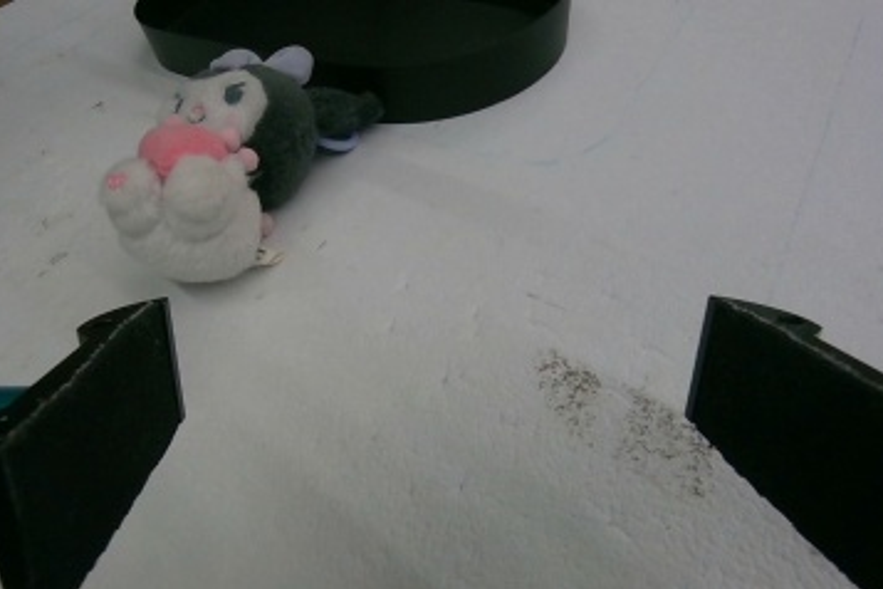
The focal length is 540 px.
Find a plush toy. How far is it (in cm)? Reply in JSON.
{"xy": [216, 169], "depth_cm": 17.9}
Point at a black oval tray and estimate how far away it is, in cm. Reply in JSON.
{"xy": [436, 43], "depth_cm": 30.7}
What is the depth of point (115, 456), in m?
0.073
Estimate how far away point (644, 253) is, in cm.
18.5
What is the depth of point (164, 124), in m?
0.196
